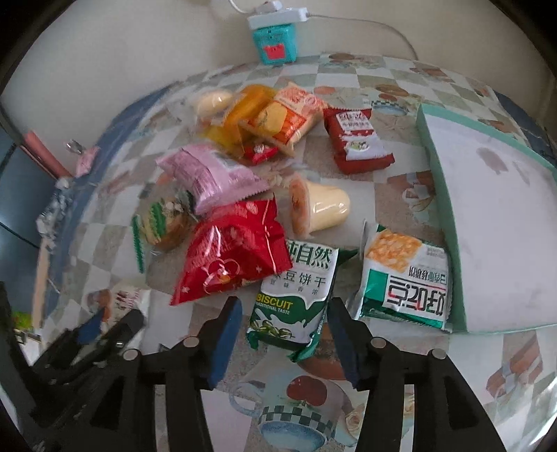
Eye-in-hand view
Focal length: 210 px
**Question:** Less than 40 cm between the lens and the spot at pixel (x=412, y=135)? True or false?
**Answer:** true

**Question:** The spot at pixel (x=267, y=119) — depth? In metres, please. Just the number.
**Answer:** 0.178

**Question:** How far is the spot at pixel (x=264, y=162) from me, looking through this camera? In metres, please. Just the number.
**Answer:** 0.203

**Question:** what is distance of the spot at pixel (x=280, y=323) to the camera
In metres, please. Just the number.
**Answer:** 0.115

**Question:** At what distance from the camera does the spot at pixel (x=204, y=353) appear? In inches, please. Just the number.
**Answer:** 2.8

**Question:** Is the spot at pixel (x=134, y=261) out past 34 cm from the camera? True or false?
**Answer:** false

